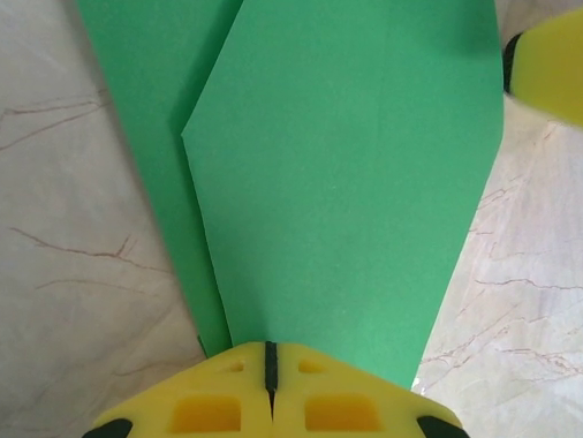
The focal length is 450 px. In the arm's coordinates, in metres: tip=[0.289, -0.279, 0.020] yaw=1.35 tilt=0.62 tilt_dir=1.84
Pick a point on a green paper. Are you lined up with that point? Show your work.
Green paper: at (342, 133)
Spot straight below the gripper: (263, 360)
Gap right in the picture ≈ 0.017 m
Gap up in the picture ≈ 0.047 m
Picture right, in the arm's axes = (cos(yaw), sin(yaw)) = (cos(1.35), sin(1.35)) = (0.219, 0.976)
Picture up, in the arm's axes = (-sin(yaw), cos(yaw)) = (-0.976, 0.219)
Move = gap right × picture right + gap up × picture up = 0.017 × (0.219, 0.976) + 0.047 × (-0.976, 0.219) = (-0.042, 0.027) m
New position = tip + move = (0.289, -0.279) + (-0.042, 0.027) = (0.247, -0.252) m
Length of the move = √((-0.042)² + 0.027²) = 0.050 m
Lined up (within 0.02 m)? 0.050 ≥ 0.02, so no
